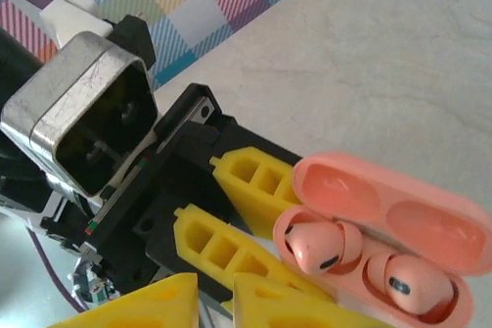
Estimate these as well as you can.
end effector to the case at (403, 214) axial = 1.0 inches
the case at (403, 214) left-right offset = 2.2 inches to the right
